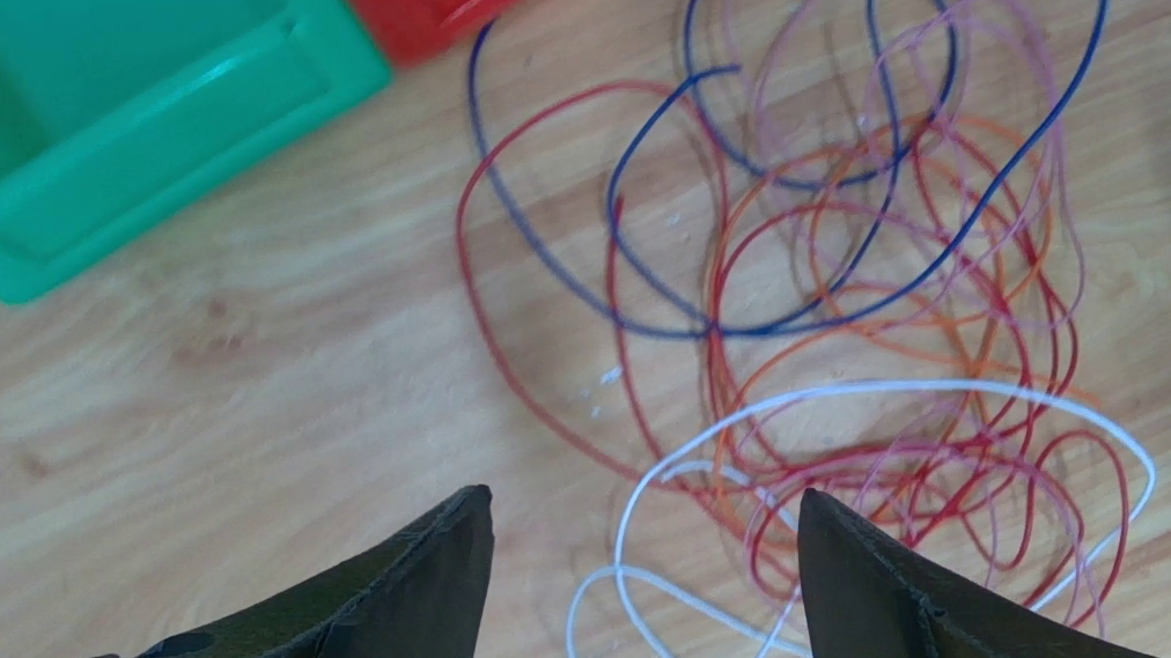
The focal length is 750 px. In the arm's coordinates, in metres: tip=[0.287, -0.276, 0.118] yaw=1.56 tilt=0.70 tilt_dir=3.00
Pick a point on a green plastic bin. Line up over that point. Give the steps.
Green plastic bin: pixel (49, 154)
Spot straight below the gripper: (610, 416)
Error right in the picture ≈ -0.139 m
Error up in the picture ≈ 0.074 m
Picture right, in the arm's axes = (cos(yaw), sin(yaw)) = (cos(1.56), sin(1.56)) = (0.011, 1.000)
Picture up, in the arm's axes = (-sin(yaw), cos(yaw)) = (-1.000, 0.011)
Move = error right × picture right + error up × picture up = -0.139 × (0.011, 1.000) + 0.074 × (-1.000, 0.011) = (-0.076, -0.138) m
Goal = tip + move = (0.287, -0.276) + (-0.076, -0.138) = (0.211, -0.414) m
Length of the move = √((-0.076)² + (-0.138)²) = 0.158 m
Lined up before moving (within 0.02 m)? 0.158 ≥ 0.02, so no
